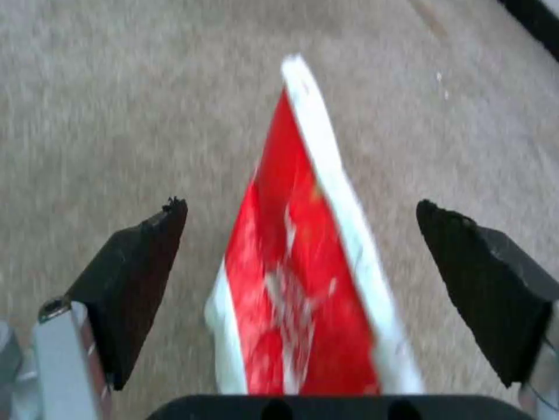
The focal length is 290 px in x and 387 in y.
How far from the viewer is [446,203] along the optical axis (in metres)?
0.265

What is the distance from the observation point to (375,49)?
14.12 inches

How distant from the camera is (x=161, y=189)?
175mm

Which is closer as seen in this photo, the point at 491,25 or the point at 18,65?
the point at 18,65

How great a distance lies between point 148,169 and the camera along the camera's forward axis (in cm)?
17.7

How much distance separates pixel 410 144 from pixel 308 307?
0.234 meters

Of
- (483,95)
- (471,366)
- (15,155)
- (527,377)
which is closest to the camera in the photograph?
(527,377)

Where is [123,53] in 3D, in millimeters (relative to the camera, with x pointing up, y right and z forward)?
(90, -118, 213)

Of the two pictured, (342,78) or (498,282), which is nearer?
(498,282)

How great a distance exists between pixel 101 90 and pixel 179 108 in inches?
2.00

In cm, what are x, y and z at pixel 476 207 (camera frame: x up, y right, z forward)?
(0.3, 19.4, 27.8)

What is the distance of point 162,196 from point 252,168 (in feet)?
0.206

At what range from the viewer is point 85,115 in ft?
0.587

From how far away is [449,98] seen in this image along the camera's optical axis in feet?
1.211

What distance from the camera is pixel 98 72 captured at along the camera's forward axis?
198 mm

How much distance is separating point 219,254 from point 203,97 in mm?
104

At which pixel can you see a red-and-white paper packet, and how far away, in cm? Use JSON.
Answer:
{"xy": [303, 280], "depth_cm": 10.9}

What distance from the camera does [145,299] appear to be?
88 mm
